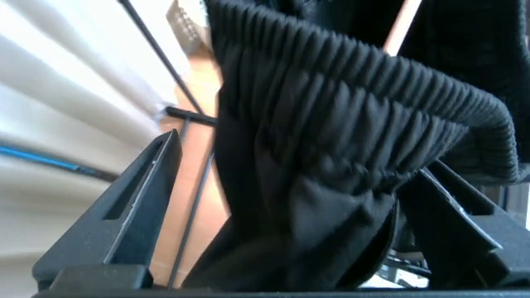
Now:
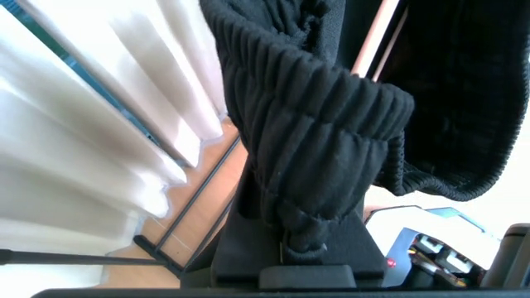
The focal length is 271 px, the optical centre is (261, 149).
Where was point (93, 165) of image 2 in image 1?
[13, 228]
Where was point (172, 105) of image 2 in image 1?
[90, 126]
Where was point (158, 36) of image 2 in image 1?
[30, 55]
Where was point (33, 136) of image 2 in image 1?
out of view
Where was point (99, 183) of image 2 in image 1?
[30, 244]
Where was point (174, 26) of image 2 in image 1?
[51, 35]
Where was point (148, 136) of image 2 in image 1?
[73, 171]
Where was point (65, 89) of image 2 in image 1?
out of view
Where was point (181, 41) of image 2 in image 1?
[70, 50]
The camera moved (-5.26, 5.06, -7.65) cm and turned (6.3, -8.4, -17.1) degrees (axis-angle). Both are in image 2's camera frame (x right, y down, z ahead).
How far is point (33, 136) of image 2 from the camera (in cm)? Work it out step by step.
Same point in image 1: out of view, so can't triangulate
Depth ≈ 62.1 cm
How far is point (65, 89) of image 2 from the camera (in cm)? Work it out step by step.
Same point in image 1: out of view, so can't triangulate
Depth ≈ 62.1 cm
